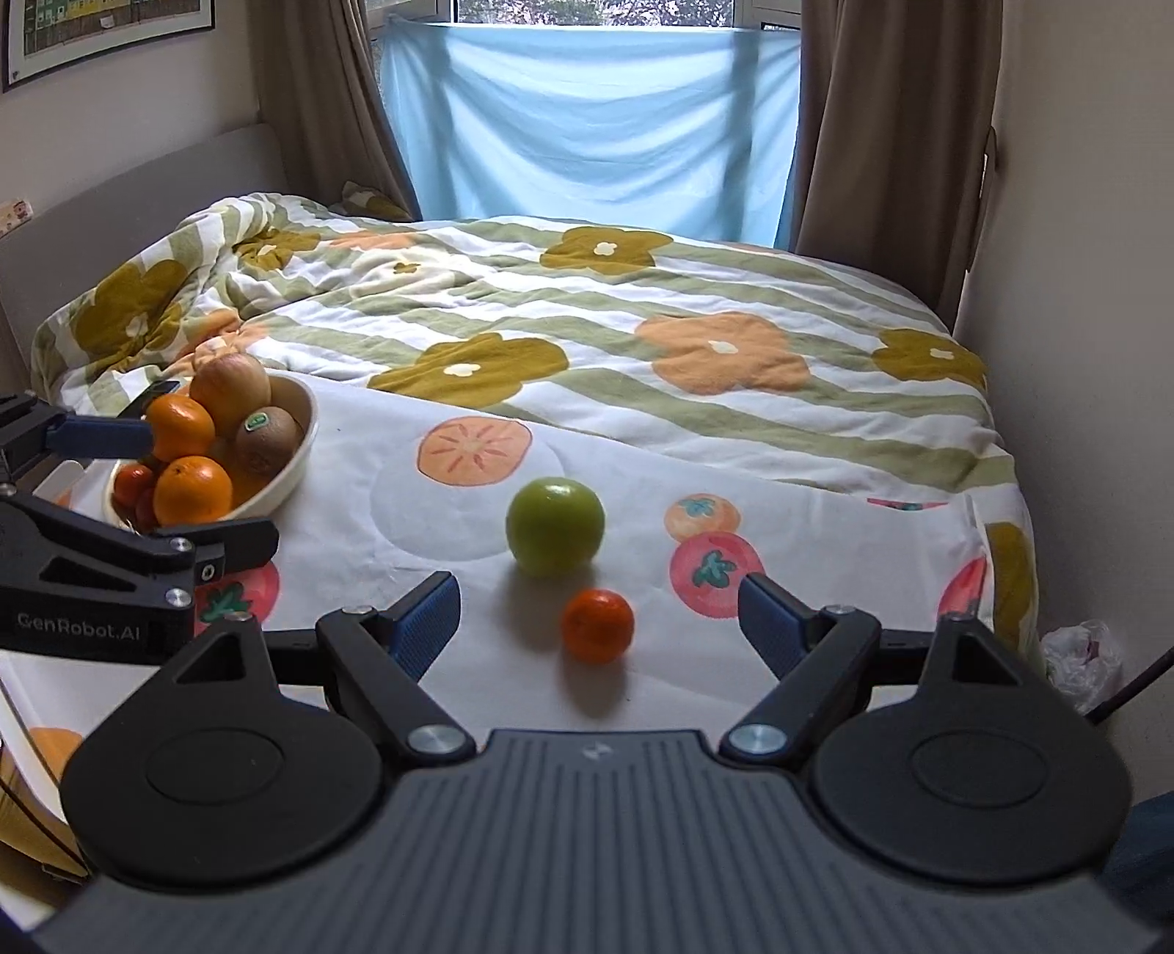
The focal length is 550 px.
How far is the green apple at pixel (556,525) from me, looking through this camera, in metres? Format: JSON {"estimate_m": 0.280}
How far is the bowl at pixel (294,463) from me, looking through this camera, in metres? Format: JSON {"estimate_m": 0.321}
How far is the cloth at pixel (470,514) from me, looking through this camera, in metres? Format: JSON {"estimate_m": 0.337}
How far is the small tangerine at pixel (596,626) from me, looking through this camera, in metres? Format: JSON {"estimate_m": 0.248}
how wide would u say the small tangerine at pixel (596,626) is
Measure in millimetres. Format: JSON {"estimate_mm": 37}
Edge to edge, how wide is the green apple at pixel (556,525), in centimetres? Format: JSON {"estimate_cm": 5.4}
